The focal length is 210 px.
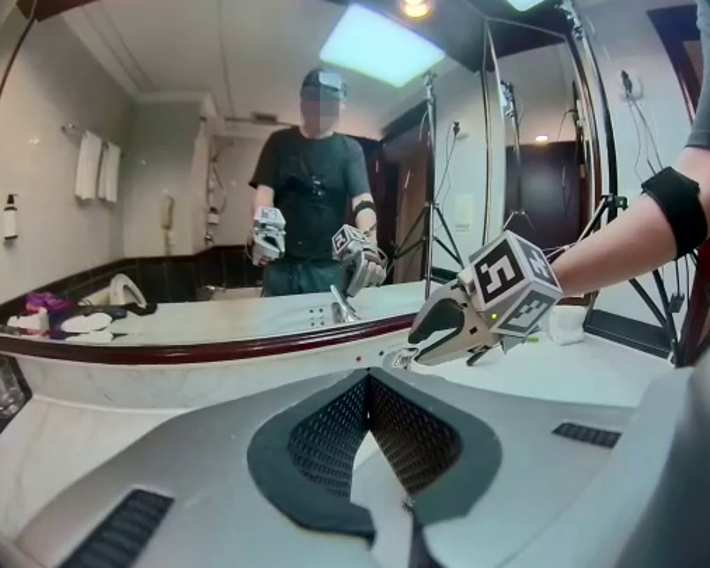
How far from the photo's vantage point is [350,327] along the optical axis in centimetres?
39.7

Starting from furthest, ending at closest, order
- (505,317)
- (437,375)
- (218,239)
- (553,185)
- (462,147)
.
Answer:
1. (218,239)
2. (462,147)
3. (553,185)
4. (437,375)
5. (505,317)

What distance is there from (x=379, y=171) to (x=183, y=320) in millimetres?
1854

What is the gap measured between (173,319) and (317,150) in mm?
867

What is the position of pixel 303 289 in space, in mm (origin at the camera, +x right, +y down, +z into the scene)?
(-235, 27, 964)

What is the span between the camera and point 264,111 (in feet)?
4.713

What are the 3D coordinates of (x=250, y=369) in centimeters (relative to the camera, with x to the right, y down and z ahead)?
(-17.8, 14.8, 33.6)

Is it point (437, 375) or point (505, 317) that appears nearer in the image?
point (505, 317)

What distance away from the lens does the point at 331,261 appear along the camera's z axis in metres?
0.971

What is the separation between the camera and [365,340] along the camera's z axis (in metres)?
0.408

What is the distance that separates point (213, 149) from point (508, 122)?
2.346 meters

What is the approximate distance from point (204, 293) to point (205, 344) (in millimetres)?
1757

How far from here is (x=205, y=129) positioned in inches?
48.49

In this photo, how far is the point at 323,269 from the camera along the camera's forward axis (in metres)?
0.966

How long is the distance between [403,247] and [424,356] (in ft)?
2.398

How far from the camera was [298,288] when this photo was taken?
950mm

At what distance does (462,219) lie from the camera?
0.945 meters

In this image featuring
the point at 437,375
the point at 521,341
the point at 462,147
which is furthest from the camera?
the point at 462,147

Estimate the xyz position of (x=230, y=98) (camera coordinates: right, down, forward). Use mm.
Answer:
(-1020, -1436, 1185)

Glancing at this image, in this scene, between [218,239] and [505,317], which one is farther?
[218,239]

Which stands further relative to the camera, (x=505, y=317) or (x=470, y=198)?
(x=470, y=198)

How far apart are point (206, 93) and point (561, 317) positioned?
2473 mm

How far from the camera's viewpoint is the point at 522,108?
57.6 centimetres
